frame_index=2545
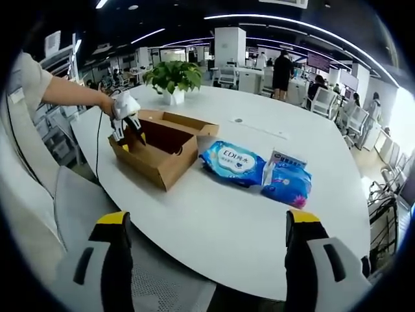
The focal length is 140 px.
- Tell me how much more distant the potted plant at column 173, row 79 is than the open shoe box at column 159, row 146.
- 0.21 m more distance.
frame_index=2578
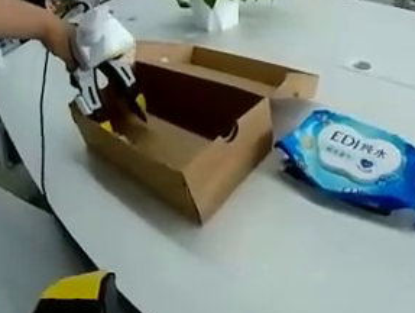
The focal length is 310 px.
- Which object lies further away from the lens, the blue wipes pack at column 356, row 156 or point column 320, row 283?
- The blue wipes pack at column 356, row 156 sits farther back.
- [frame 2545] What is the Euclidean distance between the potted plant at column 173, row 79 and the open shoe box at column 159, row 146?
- I'd say 0.45 m.
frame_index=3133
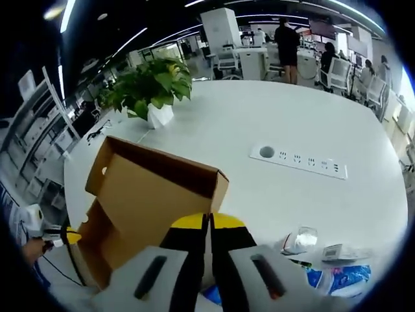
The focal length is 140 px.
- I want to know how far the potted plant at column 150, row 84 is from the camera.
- 0.41 m from the camera.
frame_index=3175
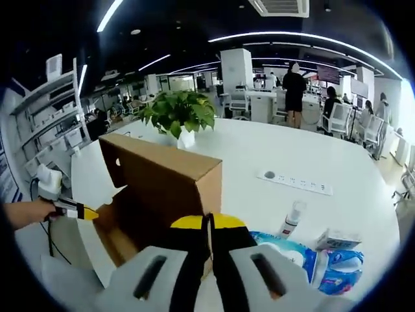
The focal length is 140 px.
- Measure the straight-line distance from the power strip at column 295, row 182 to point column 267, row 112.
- About 2.71 m, straight-line.
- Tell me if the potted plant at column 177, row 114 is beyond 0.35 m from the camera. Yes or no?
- yes
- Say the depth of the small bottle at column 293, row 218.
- Somewhere near 0.19 m.
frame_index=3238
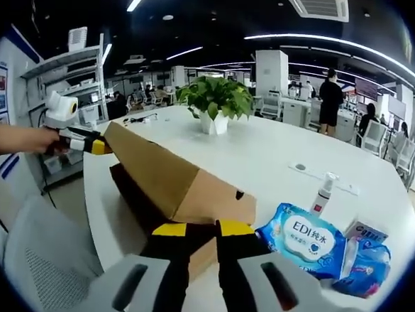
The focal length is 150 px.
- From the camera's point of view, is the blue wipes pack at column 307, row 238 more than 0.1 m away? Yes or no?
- yes
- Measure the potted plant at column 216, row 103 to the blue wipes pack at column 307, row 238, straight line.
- The distance is about 0.57 m.
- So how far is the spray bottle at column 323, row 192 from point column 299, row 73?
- Just about 7.04 m.
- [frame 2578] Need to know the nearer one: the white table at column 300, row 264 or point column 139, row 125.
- The white table at column 300, row 264, it seems.
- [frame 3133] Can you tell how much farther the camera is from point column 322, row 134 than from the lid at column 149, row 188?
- Around 0.14 m deeper.
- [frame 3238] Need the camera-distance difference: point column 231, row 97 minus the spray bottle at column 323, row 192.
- 0.42 m farther.
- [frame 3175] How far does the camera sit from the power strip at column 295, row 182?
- 0.39 m from the camera.
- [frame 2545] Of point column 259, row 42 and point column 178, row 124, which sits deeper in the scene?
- Point column 259, row 42.
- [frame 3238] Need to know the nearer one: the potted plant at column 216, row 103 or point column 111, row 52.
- The potted plant at column 216, row 103 is the nearer one.
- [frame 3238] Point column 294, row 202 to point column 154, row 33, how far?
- 4.80 m
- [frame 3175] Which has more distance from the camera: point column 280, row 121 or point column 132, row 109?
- Looks like point column 132, row 109.
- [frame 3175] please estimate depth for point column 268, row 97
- I'd estimate 2.58 m.
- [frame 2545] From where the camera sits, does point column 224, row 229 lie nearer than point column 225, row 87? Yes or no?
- yes
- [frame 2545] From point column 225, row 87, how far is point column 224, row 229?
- Best guess: 3.62 m.
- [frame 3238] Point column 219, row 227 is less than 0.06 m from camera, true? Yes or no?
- no
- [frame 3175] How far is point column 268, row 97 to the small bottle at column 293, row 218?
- Estimated: 2.98 m.
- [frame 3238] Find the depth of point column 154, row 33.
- I'd estimate 3.00 m.
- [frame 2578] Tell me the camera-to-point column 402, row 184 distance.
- Close to 0.29 m.
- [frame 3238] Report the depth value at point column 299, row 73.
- Point column 299, row 73 sits about 4.88 m away.
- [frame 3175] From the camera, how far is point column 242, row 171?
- Around 0.49 m.
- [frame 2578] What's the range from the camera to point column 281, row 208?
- 0.35 m, roughly.
